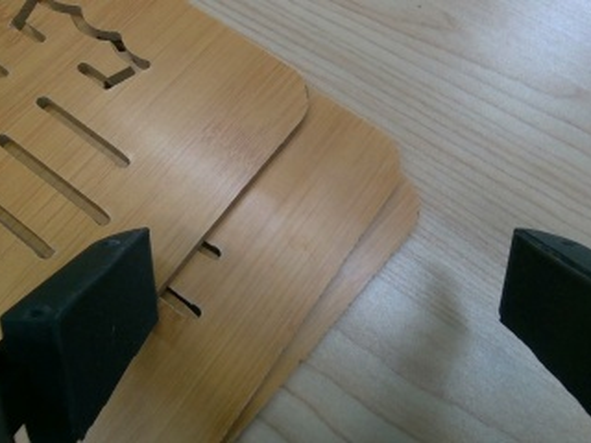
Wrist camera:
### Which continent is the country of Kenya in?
Africa

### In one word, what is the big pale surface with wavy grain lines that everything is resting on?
table

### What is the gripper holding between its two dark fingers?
nothing

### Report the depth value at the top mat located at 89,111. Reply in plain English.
The top mat located at 89,111 sits about 117 millimetres away.

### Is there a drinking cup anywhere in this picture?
no, no cup

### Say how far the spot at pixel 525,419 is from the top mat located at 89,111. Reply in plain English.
148 millimetres or so.

